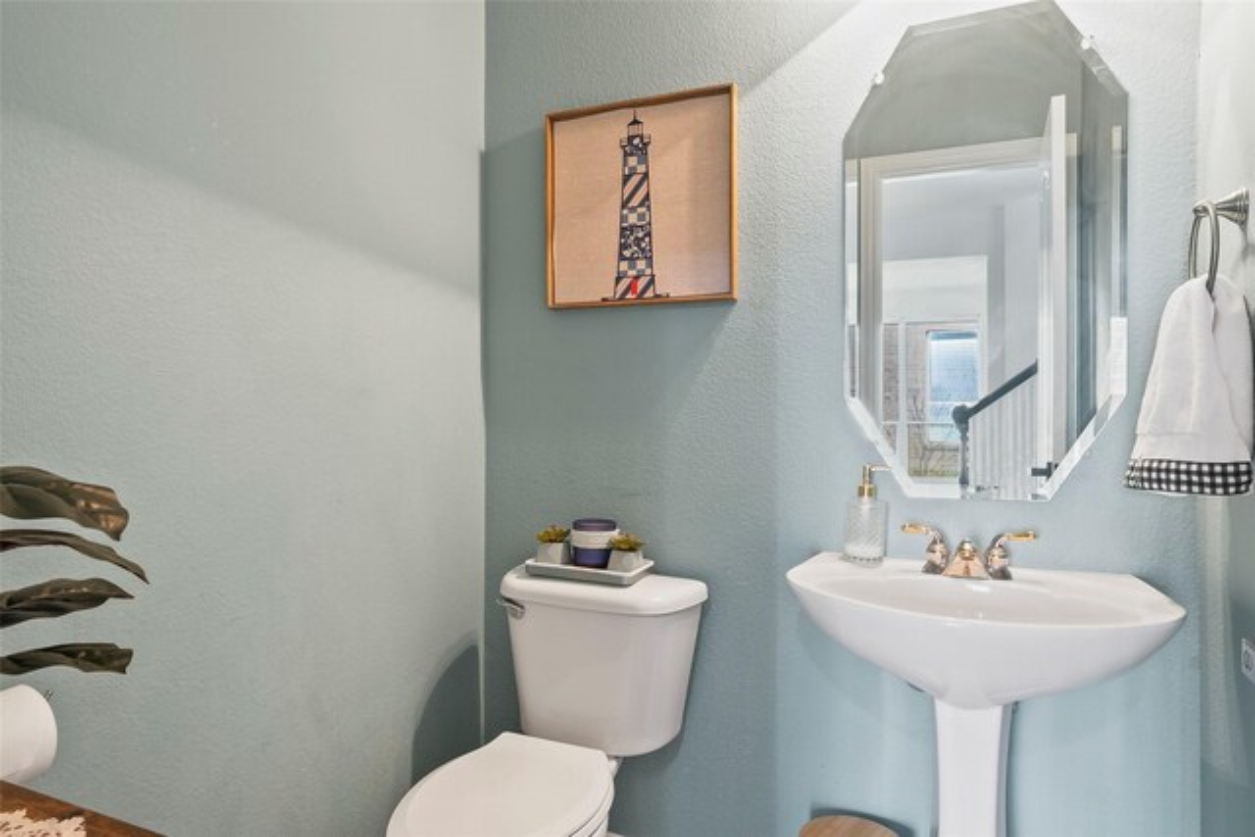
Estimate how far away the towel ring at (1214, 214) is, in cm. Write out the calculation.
Edge pixels: (1222, 197), (1212, 293)
Physical size ~ 14.9 cm
Apparent size = sqrt((1222 - 1212)**2 + (293 - 197)**2) = 97 px
Focal length ~ 760 px
Distance from the camera = focal length * physical size / apparent size = 760 * 14.9 / 97 = 116.7 cm
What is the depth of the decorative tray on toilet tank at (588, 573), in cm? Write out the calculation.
Edge pixels: (522, 569), (652, 570)
Physical size ~ 27.3 cm
Apparent size = sqrt((652 - 522)**2 + (570 - 569)**2) = 130 px
Distance from the camera = focal length * physical size / apparent size = 760 * 27.3 / 130 = 159.6 cm
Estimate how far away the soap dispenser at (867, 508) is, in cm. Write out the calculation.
Edge pixels: (870, 464), (863, 565)
Physical size ~ 19.9 cm
Apparent size = sqrt((870 - 863)**2 + (565 - 464)**2) = 101 px
Distance from the camera = focal length * physical size / apparent size = 760 * 19.9 / 101 = 149.7 cm
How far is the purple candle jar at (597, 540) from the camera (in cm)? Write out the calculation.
Edge pixels: (594, 518), (594, 568)
Physical size ~ 10.9 cm
Apparent size = 568 - 518 = 50 px
Distance from the camera = focal length * physical size / apparent size = 760 * 10.9 / 50 = 165.7 cm
